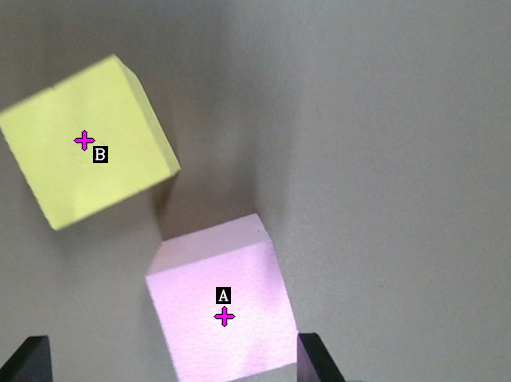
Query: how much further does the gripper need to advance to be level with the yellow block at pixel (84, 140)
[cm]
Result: About 3.2 cm.
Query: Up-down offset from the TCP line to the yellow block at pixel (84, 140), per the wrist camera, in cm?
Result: Up 7.7 cm.
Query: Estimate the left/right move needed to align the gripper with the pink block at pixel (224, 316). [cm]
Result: Right 2.1 cm.
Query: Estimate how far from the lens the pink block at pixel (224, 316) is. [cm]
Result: About 18.9 cm.
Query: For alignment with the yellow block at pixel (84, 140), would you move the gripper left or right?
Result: Left.
